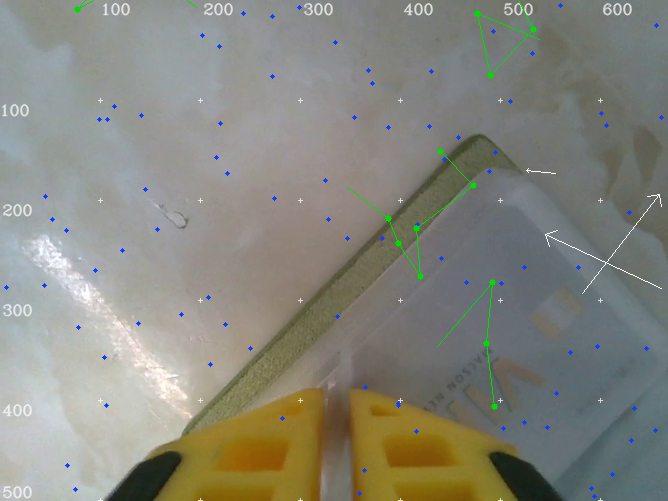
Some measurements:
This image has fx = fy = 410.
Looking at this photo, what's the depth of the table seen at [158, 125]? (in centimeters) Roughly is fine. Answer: 10 centimeters
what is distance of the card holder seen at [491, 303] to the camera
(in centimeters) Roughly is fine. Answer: 10 centimeters
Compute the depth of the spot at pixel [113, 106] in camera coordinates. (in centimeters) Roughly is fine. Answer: 9 centimeters
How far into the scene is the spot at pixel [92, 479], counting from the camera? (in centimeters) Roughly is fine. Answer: 10 centimeters
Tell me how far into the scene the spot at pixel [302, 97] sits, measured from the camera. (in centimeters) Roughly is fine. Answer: 10 centimeters
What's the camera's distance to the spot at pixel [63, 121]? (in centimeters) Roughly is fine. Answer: 9 centimeters
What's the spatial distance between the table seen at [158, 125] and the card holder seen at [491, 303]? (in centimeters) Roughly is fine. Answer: 9 centimeters
